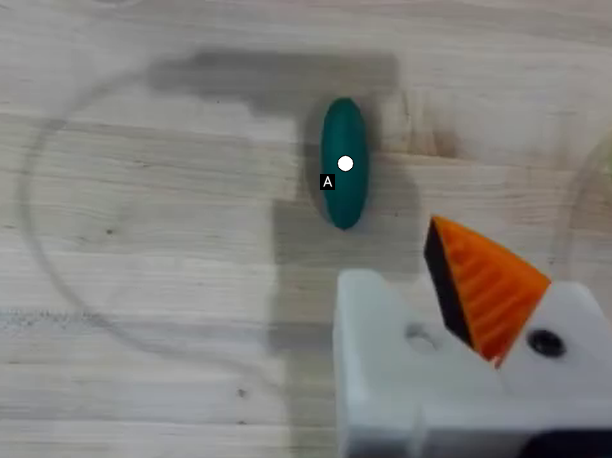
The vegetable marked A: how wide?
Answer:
3.4 centimetres
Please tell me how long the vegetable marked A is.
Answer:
8.9 centimetres
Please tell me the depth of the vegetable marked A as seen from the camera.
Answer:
31.6 centimetres
